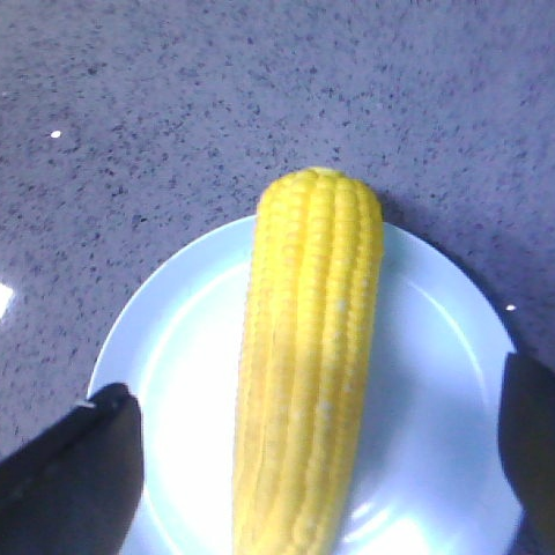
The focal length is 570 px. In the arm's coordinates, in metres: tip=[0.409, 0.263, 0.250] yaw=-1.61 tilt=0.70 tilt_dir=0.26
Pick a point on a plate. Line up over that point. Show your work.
Plate: pixel (430, 491)
Spot straight below the gripper: (402, 431)
Error right in the picture ≈ 0.009 m
Error up in the picture ≈ -0.023 m
Picture right, in the arm's axes = (cos(yaw), sin(yaw)) = (cos(-1.61), sin(-1.61)) = (-0.039, -0.999)
Picture up, in the arm's axes = (-sin(yaw), cos(yaw)) = (0.999, -0.039)
Move = error right × picture right + error up × picture up = 0.009 × (-0.039, -0.999) + (-0.023) × (0.999, -0.039) = (-0.023, -0.008) m
Goal = tip + move = (0.409, 0.263) + (-0.023, -0.008) = (0.386, 0.255) m
Length of the move = √((-0.023)² + (-0.008)²) = 0.024 m
Lined up to begin with (within 0.02 m)? 0.024 ≥ 0.02, so no
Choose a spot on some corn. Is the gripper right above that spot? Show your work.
Corn: pixel (318, 251)
Spot straight below the gripper: (402, 431)
Error right in the picture ≈ -0.017 m
Error up in the picture ≈ 0.057 m
Picture right, in the arm's axes = (cos(yaw), sin(yaw)) = (cos(-1.61), sin(-1.61)) = (-0.039, -0.999)
Picture up, in the arm's axes = (-sin(yaw), cos(yaw)) = (0.999, -0.039)
Move = error right × picture right + error up × picture up = -0.017 × (-0.039, -0.999) + 0.057 × (0.999, -0.039) = (0.058, 0.015) m
Goal = tip + move = (0.409, 0.263) + (0.058, 0.015) = (0.467, 0.278) m
Length of the move = √(0.058² + 0.015²) = 0.060 m
Lined up (within 0.02 m)? 0.060 ≥ 0.02, so no
